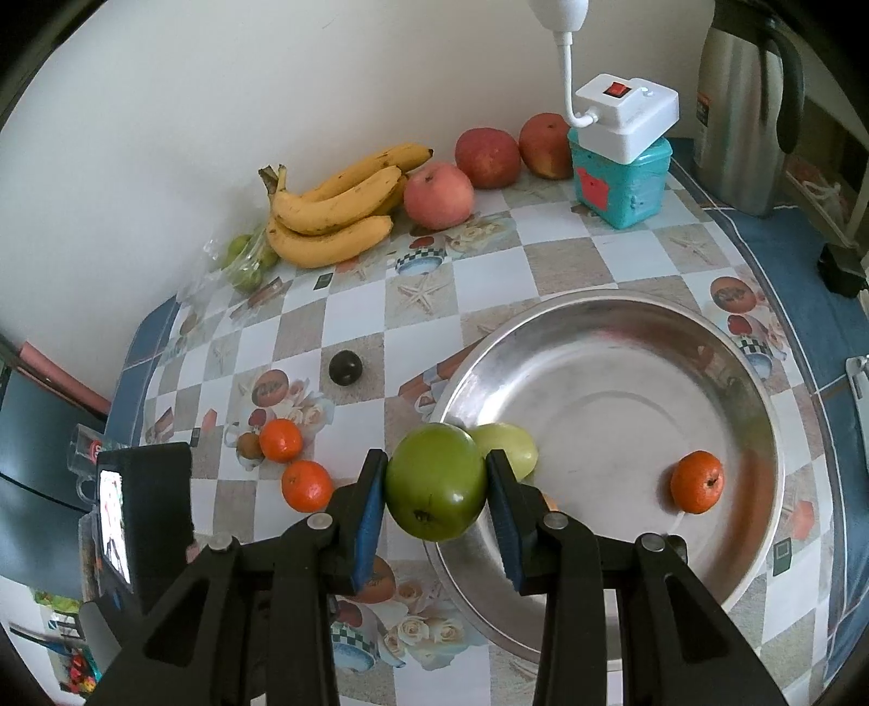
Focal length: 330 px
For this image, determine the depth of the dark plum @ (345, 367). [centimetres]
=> approx. 26.0 centimetres
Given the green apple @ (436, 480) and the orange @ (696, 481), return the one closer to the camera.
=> the green apple
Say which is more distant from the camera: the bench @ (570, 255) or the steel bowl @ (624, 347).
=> the bench
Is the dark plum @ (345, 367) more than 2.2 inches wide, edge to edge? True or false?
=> false
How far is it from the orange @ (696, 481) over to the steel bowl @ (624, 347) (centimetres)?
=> approx. 10.8 centimetres
